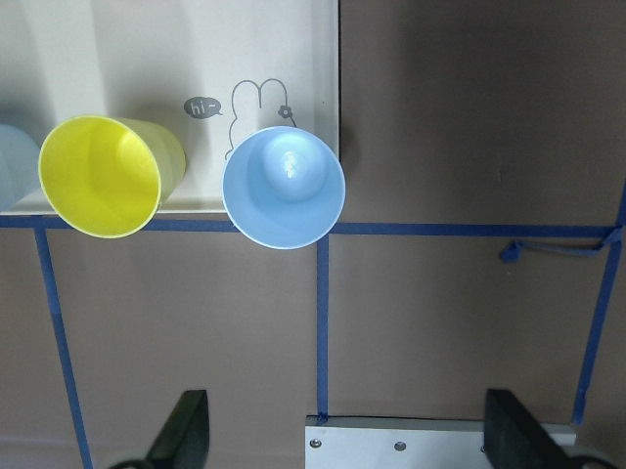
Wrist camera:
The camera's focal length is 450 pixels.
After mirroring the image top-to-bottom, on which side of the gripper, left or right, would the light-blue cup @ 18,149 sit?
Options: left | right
left

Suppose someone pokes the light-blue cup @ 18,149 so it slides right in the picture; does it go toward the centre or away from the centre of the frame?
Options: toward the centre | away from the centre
toward the centre

